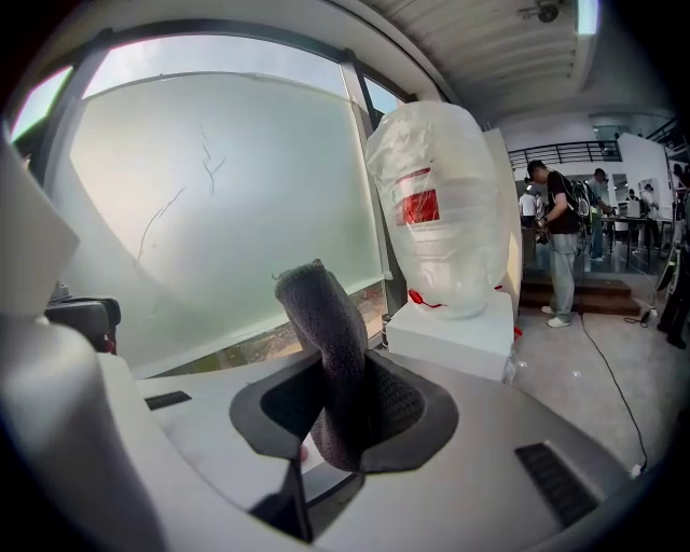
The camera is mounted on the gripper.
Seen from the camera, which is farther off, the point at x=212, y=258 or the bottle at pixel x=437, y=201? The point at x=212, y=258 is further.
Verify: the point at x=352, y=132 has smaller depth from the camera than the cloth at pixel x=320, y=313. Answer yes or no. no
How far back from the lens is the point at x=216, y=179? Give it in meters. 0.46 m.
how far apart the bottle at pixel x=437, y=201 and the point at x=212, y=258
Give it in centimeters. roughly 68 cm
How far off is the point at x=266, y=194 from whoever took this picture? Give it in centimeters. I'd estimate 59 cm.
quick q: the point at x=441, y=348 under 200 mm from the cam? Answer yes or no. no
